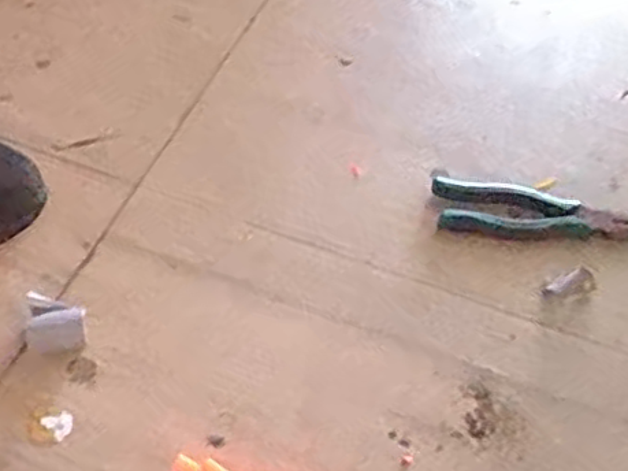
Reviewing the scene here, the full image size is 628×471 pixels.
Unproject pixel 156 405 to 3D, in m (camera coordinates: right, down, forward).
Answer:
(-0.113, 0.122, 0.584)

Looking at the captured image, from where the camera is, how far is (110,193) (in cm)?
70.1

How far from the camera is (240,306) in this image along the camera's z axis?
646 millimetres

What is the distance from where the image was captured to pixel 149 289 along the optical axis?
0.640 m

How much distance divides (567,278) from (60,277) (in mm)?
408

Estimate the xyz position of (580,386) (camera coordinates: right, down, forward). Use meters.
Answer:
(0.200, 0.114, 0.625)

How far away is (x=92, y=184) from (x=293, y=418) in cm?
27.6

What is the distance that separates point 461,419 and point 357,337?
0.100 metres

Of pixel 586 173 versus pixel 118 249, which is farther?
pixel 586 173

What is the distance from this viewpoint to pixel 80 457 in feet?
1.805

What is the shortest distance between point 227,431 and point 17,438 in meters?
0.143

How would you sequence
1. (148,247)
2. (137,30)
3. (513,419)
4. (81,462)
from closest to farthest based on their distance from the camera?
(81,462) < (513,419) < (148,247) < (137,30)

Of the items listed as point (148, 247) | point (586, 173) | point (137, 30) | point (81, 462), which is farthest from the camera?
point (137, 30)

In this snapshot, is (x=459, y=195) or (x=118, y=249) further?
(x=459, y=195)

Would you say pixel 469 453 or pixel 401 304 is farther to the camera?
pixel 401 304

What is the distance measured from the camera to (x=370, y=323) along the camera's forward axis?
650 millimetres

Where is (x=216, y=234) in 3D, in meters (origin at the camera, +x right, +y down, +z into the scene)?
(-0.083, -0.001, 0.698)

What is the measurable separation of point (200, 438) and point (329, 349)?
122 millimetres

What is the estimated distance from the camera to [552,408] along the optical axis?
0.610 m

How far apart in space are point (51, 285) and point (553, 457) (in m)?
0.394

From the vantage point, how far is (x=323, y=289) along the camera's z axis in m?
0.669

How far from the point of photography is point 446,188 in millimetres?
737

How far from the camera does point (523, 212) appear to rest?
0.718 metres
